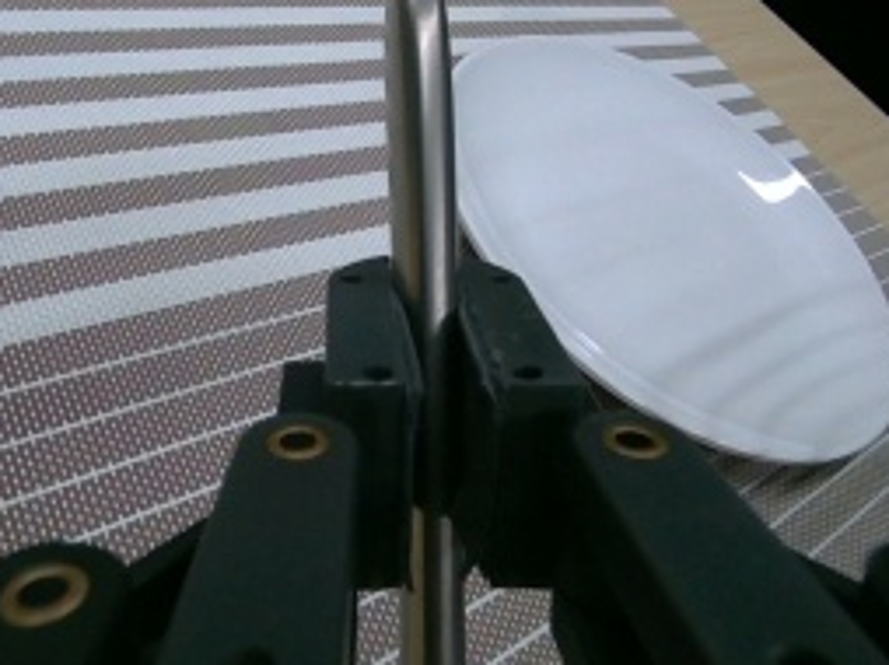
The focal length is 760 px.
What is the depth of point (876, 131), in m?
0.460
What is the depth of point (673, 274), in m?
0.287
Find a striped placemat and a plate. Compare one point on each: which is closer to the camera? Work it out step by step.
Striped placemat: pixel (75, 141), depth ≈ 22.6 cm
Plate: pixel (677, 246), depth ≈ 29.8 cm
Compare the depths: 22.6 < 29.8
Closer to the camera: striped placemat
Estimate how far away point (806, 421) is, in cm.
25.3
